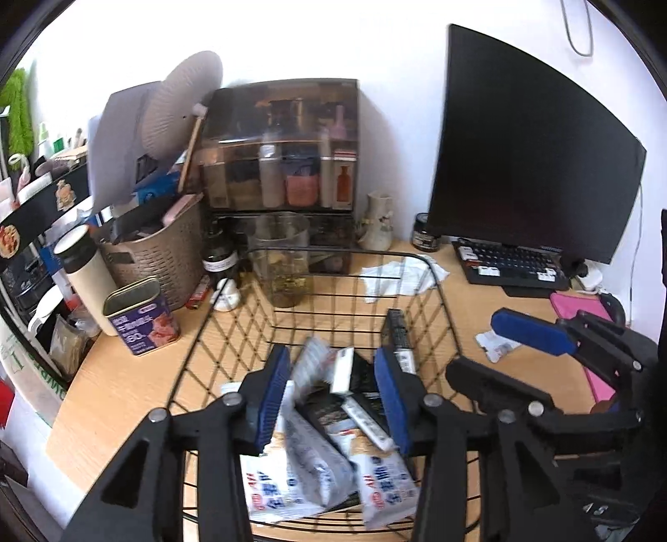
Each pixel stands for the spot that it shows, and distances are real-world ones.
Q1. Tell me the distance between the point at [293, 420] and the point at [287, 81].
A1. Around 474 millimetres

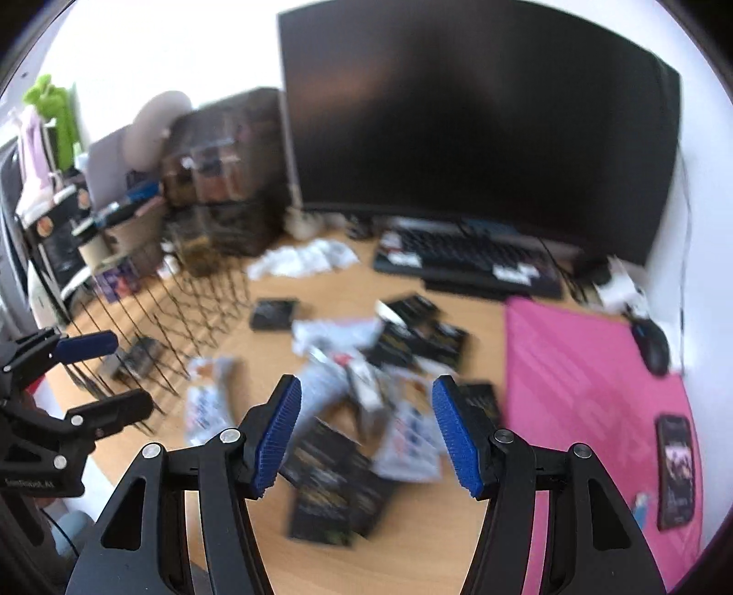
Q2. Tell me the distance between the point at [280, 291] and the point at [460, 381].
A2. Around 305 millimetres

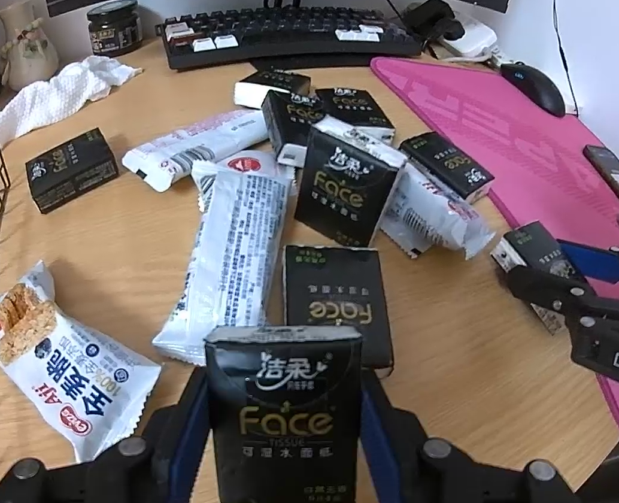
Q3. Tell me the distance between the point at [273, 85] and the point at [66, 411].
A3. Around 257 millimetres

